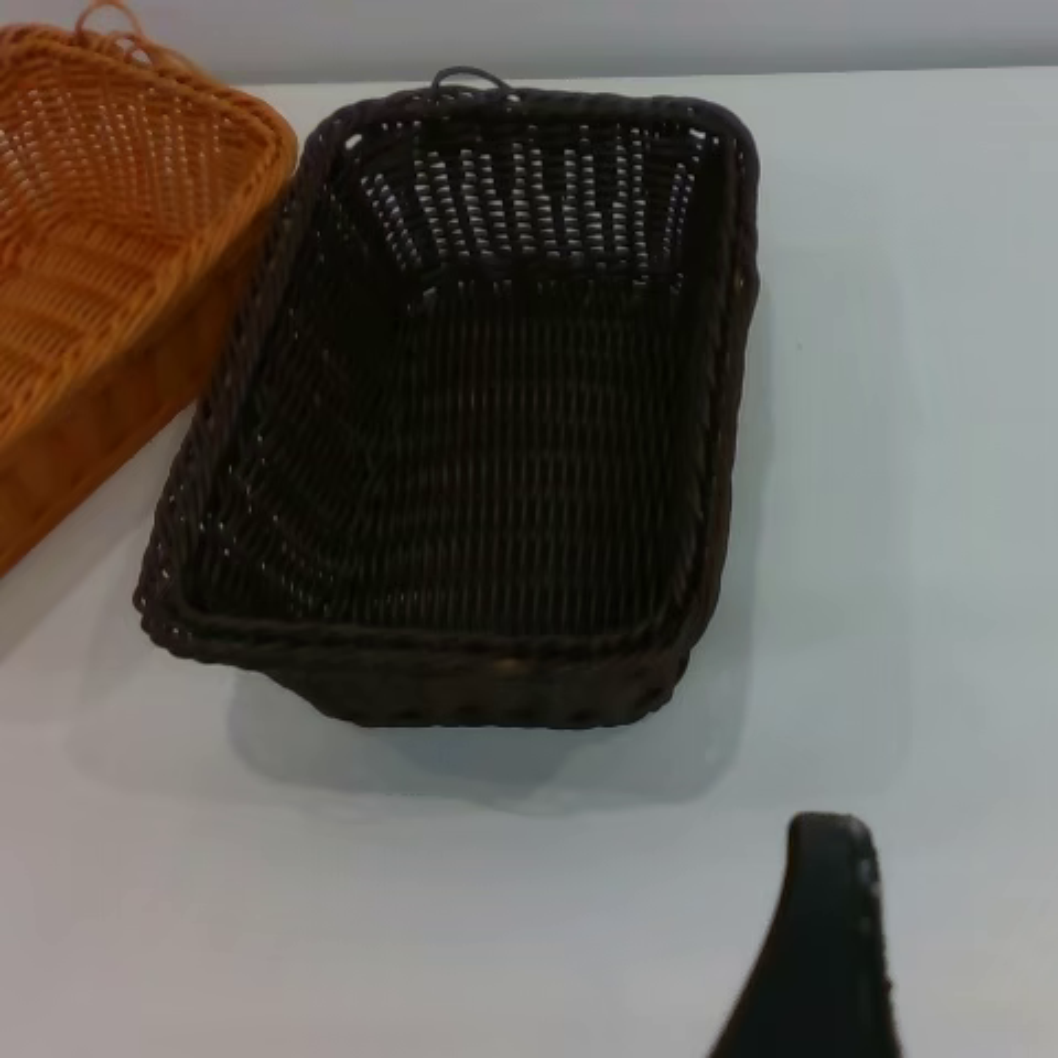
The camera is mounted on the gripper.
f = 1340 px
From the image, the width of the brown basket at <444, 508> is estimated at 20.4 cm.
